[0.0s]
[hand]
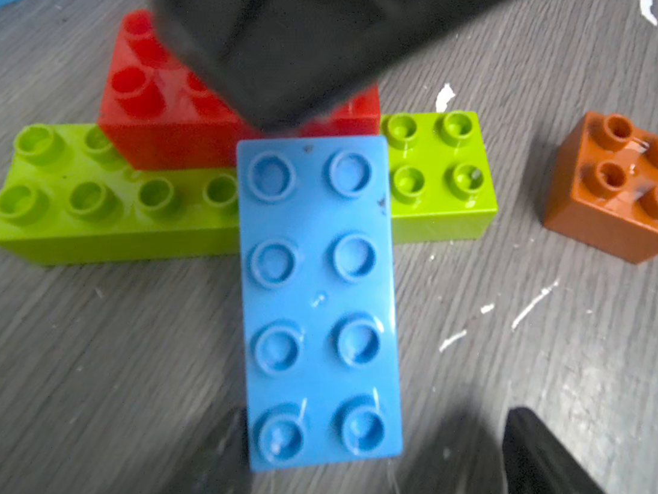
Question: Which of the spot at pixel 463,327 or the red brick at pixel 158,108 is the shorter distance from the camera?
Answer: Pretty sure it's the red brick at pixel 158,108.

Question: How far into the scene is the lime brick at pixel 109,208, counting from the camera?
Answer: 10 cm.

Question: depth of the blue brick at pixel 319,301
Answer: Close to 8 cm.

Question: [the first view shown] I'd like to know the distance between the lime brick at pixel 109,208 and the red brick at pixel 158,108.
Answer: They're about 3 cm apart.

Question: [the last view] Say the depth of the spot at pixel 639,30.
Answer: 15 cm from the camera.

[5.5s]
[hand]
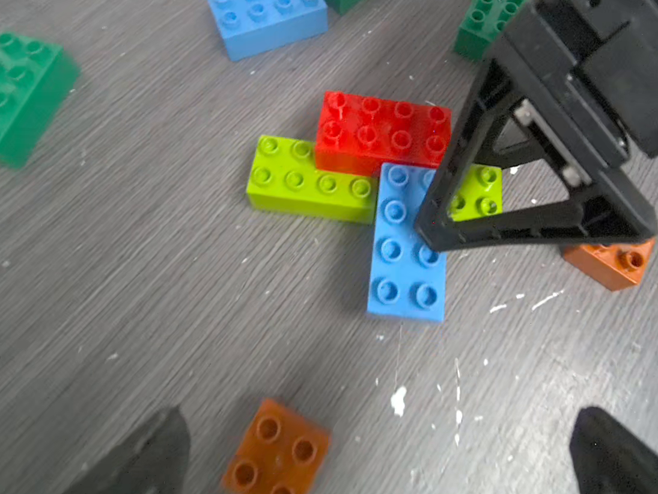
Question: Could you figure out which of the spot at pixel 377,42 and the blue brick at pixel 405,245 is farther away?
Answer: Probably the spot at pixel 377,42.

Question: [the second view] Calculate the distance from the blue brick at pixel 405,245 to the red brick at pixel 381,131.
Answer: Straight line: 5 cm.

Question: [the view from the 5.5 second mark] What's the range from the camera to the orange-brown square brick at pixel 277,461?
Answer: Roughly 17 cm.

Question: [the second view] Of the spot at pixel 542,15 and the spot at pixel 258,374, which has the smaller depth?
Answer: The closer one is the spot at pixel 542,15.

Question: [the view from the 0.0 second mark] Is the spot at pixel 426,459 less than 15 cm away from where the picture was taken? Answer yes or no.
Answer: yes

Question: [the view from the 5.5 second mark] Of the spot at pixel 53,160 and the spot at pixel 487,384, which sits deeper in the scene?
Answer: The spot at pixel 53,160.

